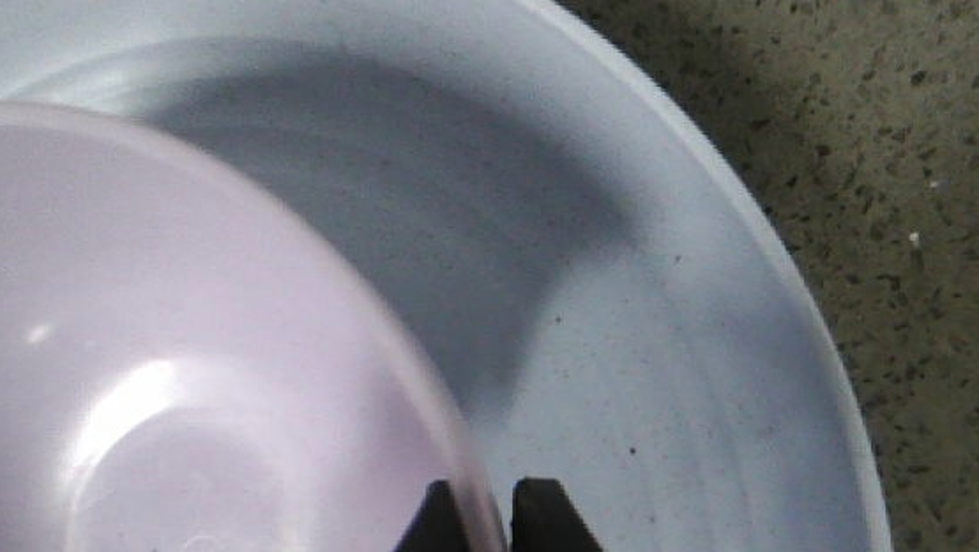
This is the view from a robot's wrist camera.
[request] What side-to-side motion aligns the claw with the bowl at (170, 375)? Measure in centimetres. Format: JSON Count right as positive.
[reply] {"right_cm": -5.8}
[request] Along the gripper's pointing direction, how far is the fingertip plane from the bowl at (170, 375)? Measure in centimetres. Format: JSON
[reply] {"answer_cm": 4.1}
